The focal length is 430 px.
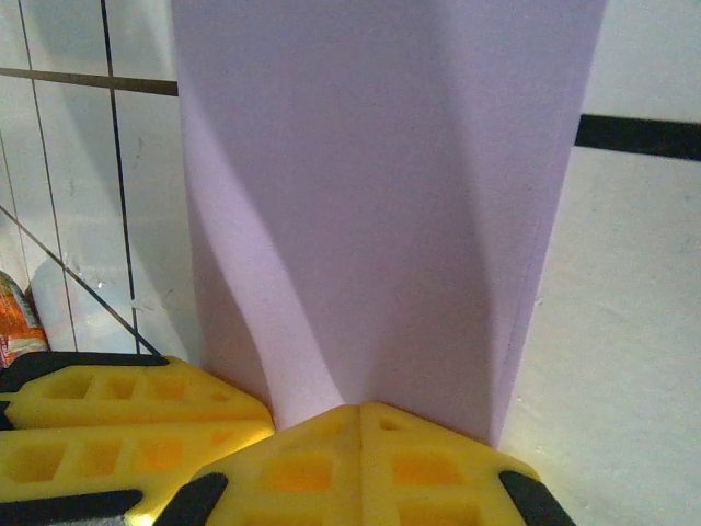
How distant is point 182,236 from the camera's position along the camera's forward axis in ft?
0.447

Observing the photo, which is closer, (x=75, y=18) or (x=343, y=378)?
(x=343, y=378)

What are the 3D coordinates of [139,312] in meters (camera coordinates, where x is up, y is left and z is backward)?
(-0.018, 0.086, -0.176)

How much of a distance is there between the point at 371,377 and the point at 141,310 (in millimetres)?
123

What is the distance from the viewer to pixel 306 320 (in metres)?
0.101

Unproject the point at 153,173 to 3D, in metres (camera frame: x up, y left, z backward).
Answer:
(0.031, 0.064, -0.141)

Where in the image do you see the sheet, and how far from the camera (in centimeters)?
(383, 197), 7.8 centimeters

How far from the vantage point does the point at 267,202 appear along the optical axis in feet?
0.335

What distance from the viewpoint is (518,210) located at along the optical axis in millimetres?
62

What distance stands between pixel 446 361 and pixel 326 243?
3.4cm

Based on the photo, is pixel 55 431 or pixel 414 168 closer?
pixel 414 168

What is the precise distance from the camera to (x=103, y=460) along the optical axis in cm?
9.6

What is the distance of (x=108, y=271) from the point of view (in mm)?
192

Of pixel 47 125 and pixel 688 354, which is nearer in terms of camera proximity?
pixel 688 354

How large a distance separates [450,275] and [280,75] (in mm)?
55

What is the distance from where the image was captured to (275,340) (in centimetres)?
11.2

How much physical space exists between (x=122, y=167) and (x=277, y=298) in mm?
94

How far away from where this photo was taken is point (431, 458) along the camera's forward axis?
70 millimetres
